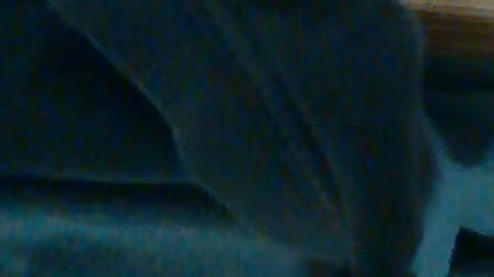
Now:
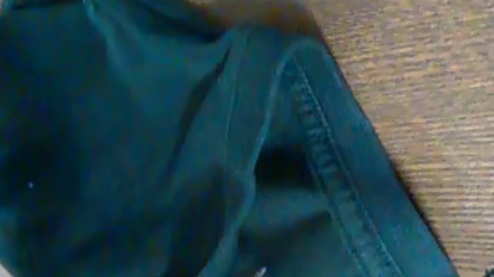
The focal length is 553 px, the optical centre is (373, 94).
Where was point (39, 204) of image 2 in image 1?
out of view
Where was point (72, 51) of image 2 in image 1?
out of view
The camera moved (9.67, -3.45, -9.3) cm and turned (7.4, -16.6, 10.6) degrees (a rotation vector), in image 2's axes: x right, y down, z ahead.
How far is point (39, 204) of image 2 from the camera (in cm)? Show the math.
Match in image 1: out of view, so can't triangulate
Depth by eye ≈ 24.1 cm
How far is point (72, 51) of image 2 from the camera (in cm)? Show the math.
Match in image 1: out of view, so can't triangulate
Depth by eye ≈ 21.6 cm
